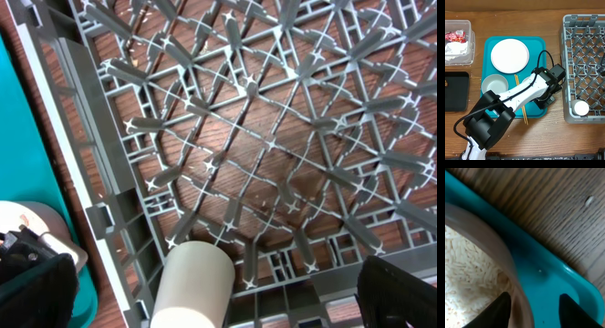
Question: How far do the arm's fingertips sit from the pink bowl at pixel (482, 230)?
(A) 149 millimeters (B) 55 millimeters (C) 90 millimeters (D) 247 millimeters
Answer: B

